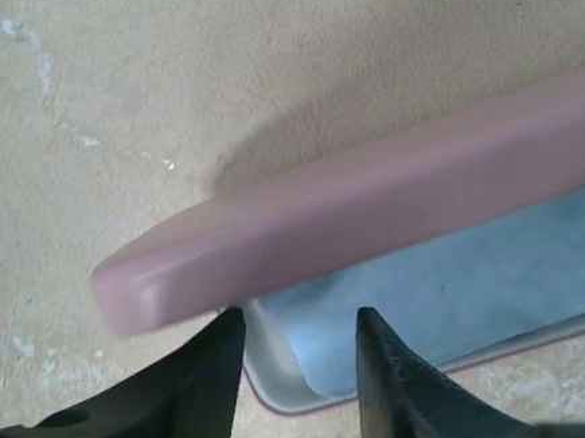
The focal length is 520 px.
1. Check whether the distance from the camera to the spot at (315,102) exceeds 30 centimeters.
No
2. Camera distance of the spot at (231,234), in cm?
It's 9.5 centimeters away.
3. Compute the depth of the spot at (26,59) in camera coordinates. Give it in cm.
It's about 17.4 centimeters away.
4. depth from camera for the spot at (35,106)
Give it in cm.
17.8 centimeters.
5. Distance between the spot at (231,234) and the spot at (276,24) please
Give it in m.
Straight line: 0.094 meters.
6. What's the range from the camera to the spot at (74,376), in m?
Depth: 0.202 meters.
